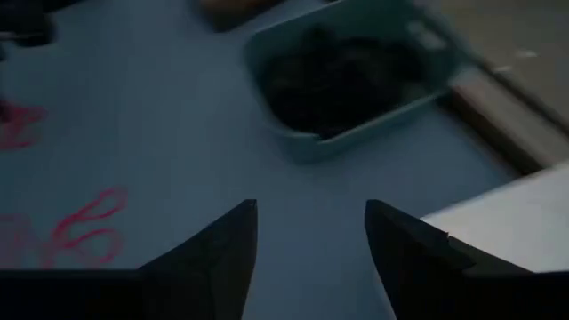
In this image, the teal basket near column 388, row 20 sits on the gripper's right.
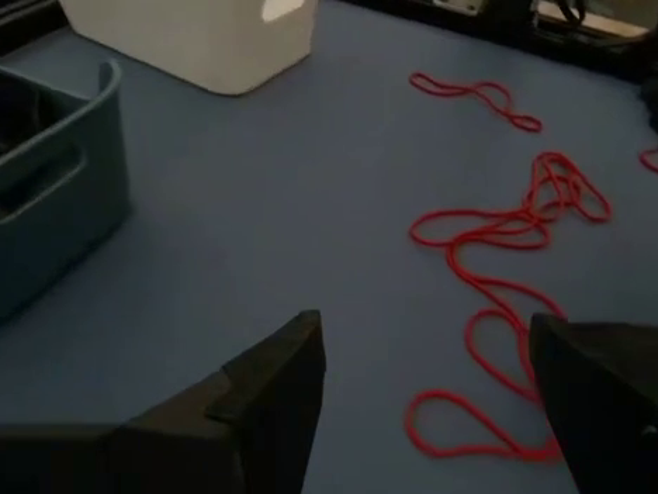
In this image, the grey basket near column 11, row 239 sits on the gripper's left.
